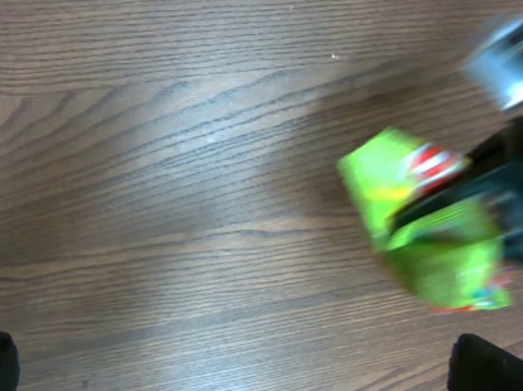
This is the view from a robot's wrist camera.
**Question:** How big is the sideways gap from the hand to the green candy bag at (441, 254), and which way? A rough figure will do.
**Answer:** Right: 0.13 m.

